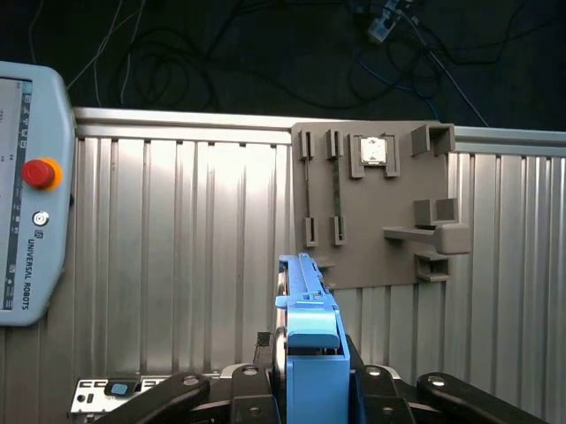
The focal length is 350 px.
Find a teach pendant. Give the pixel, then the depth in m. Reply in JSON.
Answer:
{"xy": [27, 193], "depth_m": 0.390}

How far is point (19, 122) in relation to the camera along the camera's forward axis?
0.39 metres

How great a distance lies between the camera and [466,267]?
0.48 meters

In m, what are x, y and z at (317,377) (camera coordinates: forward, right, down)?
(0.107, 0.011, 0.050)

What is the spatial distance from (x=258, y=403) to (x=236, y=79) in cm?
126.6

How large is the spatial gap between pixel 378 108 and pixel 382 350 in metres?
1.01

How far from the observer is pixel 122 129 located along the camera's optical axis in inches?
17.11

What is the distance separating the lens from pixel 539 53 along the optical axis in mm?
1309

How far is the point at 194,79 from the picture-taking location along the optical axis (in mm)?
1216

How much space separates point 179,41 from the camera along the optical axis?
3.963 ft

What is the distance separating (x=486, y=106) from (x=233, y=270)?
128.2cm

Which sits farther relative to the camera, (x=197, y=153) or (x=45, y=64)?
(x=45, y=64)

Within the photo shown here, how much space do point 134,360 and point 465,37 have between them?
1.48m

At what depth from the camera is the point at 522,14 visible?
4.260ft

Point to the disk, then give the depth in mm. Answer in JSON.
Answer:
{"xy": [280, 358], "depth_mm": 113}

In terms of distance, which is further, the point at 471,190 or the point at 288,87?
the point at 288,87

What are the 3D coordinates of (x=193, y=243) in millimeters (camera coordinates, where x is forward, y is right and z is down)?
(443, -114, 35)

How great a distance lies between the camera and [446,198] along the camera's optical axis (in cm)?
47.0

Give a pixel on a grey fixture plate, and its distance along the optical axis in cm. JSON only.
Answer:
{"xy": [371, 202], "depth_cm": 45.9}

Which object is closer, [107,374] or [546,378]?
[107,374]
